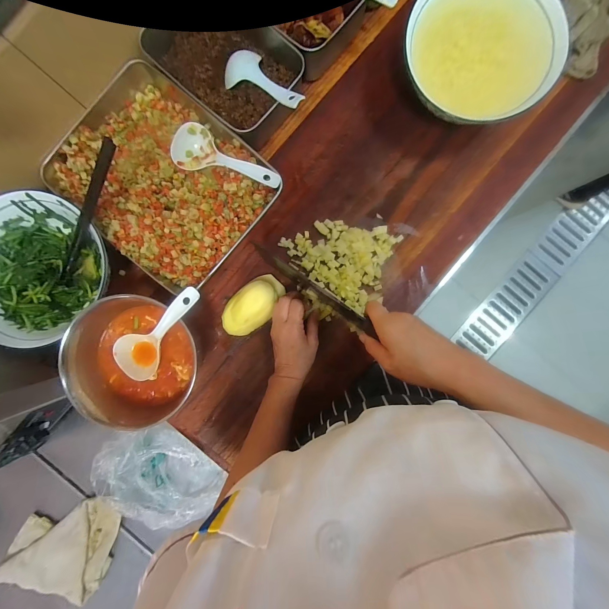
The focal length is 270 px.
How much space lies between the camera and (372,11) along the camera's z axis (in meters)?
0.43

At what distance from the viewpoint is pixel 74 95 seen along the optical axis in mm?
366

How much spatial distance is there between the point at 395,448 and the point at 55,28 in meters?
0.57

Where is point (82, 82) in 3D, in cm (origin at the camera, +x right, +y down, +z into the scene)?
(-29.8, -29.8, 36.8)

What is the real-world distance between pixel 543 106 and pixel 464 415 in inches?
20.47

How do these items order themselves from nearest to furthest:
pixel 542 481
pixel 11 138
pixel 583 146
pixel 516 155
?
pixel 542 481, pixel 11 138, pixel 516 155, pixel 583 146

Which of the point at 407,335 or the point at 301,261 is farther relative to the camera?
the point at 301,261

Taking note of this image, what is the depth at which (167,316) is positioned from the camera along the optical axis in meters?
0.33

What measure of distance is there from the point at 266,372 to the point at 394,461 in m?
0.29

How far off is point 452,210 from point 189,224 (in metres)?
0.41

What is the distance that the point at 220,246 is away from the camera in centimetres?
39.9

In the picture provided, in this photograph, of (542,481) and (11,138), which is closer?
(542,481)

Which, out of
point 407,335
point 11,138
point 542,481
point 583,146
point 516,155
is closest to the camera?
point 542,481

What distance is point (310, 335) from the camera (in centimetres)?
40.9

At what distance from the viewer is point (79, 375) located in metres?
0.35

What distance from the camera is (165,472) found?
1.469 ft

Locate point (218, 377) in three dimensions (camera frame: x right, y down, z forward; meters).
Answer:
(-0.138, 0.116, 0.440)

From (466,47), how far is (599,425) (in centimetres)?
49.0

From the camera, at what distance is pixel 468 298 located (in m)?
1.17

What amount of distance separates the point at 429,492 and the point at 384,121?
49.8 cm

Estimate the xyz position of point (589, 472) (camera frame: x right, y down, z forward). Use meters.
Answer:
(0.168, 0.099, 0.162)

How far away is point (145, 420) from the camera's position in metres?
0.37
